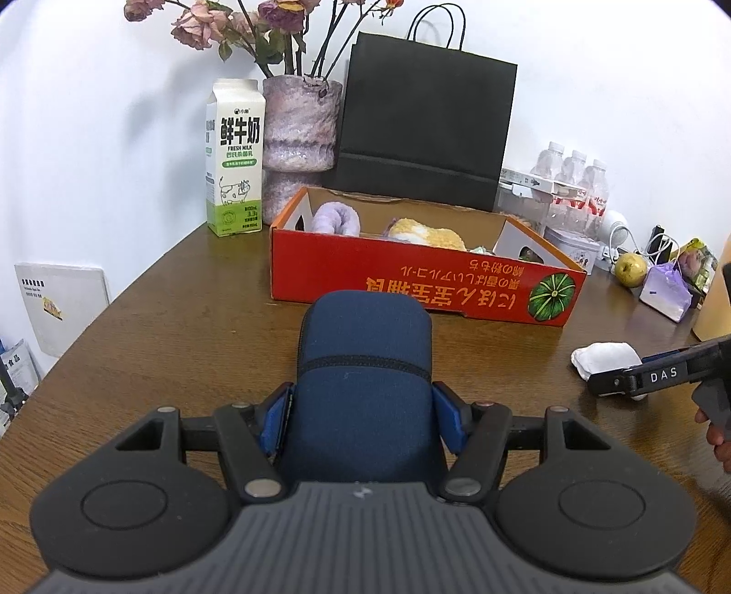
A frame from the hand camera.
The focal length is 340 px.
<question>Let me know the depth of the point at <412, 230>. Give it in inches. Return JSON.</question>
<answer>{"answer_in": 15.4}</answer>
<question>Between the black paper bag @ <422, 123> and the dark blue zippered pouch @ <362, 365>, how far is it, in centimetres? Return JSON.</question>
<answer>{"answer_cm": 43.7}</answer>
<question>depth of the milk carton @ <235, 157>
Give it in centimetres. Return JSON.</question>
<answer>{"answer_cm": 41.9}</answer>
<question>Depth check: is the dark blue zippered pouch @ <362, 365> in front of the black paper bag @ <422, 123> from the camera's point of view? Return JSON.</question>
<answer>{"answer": true}</answer>
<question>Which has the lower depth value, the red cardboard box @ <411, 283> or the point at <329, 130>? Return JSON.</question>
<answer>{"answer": "red cardboard box @ <411, 283>"}</answer>
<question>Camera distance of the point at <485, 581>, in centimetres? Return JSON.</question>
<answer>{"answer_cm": 3.5}</answer>
